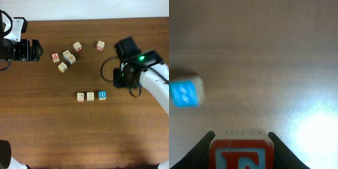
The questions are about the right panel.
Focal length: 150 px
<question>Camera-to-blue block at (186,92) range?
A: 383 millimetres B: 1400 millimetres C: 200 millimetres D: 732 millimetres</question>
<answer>C</answer>
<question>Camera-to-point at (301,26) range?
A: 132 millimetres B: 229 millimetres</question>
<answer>B</answer>
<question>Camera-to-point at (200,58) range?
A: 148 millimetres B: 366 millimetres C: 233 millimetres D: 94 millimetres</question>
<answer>C</answer>
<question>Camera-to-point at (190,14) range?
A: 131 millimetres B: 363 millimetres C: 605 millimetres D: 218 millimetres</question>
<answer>D</answer>
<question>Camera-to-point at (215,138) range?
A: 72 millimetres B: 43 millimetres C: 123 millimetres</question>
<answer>A</answer>
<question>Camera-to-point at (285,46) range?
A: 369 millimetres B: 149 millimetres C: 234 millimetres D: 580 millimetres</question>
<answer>C</answer>
